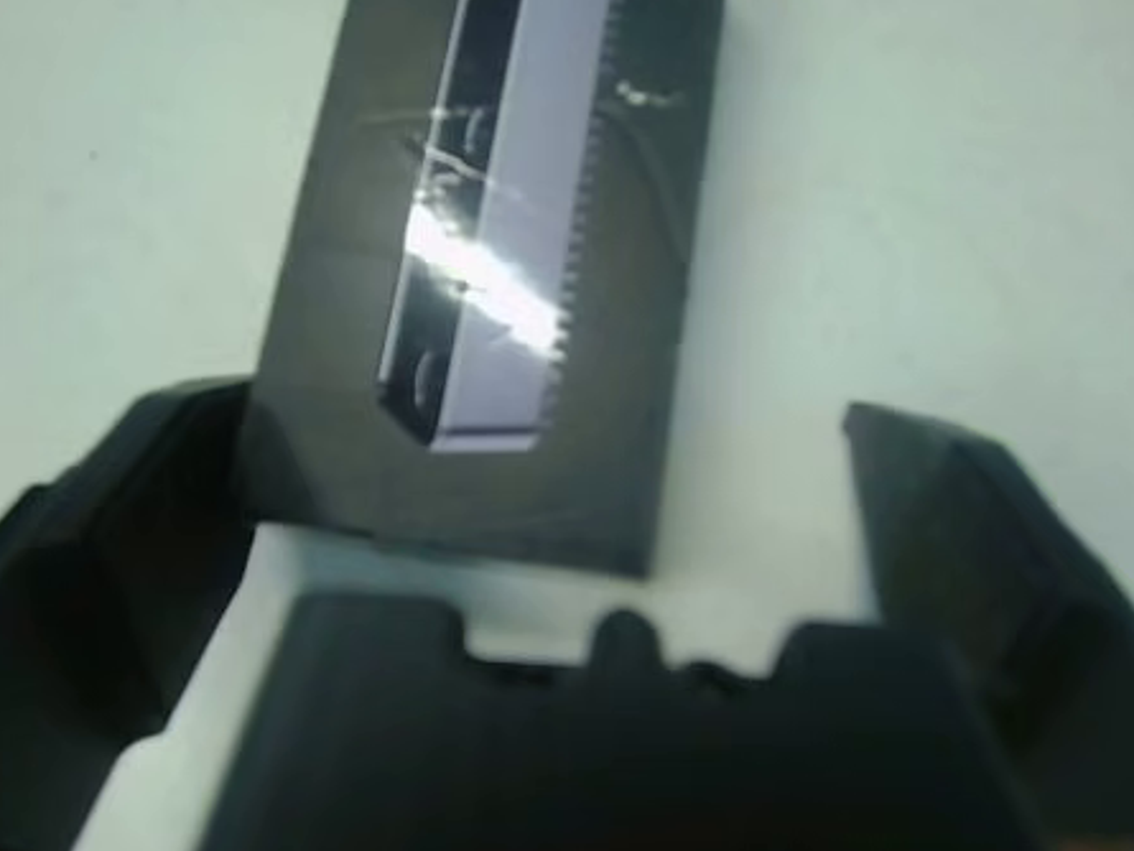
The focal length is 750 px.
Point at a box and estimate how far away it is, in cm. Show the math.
Position in the image: (465, 383)
Edge pixels: (308, 165), (694, 217)
Apparent size = √((694 − 308)² + (217 − 165)²) = 389 px
Physical size ≈ 5.6 cm
Distance from the camera = focal length × physical size ÷ apparent size = 750 × 5.6 ÷ 389 = 10.8 cm
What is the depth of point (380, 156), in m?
0.108
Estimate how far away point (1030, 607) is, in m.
0.074
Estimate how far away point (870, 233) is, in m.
0.132
